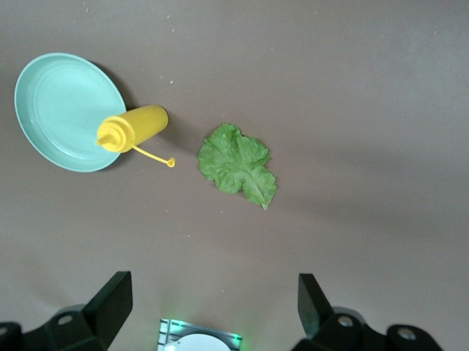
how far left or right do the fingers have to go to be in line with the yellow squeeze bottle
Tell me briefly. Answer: My estimate is 5.1 inches left.
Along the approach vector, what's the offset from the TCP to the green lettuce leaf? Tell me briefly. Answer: 13.0 inches or so.
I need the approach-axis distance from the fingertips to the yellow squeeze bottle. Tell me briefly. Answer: Approximately 7.7 inches.
